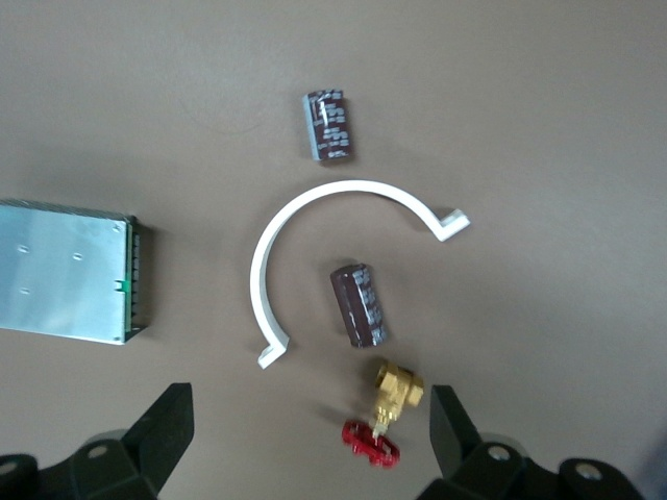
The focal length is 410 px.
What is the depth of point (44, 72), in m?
0.311
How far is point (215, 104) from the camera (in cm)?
31.0
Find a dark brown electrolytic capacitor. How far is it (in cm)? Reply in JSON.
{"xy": [350, 280], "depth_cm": 30.7}
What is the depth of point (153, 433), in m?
0.119
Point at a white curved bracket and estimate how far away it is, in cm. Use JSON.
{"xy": [445, 228], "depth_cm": 29.7}
